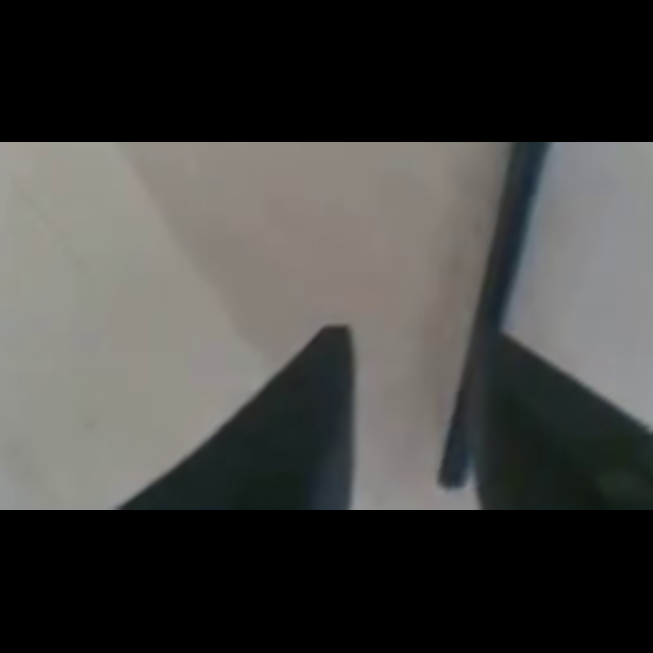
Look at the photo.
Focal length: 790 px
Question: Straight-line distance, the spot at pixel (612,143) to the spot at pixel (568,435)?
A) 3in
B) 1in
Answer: A)

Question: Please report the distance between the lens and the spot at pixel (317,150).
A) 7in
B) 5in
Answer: B)

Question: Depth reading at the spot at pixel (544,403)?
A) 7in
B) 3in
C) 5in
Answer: B)

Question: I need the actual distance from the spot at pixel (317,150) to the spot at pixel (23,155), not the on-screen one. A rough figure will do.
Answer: 2in

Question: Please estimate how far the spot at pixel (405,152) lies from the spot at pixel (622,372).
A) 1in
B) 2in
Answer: B)

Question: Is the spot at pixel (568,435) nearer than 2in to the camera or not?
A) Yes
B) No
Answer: B)

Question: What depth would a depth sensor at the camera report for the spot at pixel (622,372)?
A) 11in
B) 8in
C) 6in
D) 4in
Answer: C)

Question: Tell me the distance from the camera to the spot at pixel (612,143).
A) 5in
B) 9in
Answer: A)

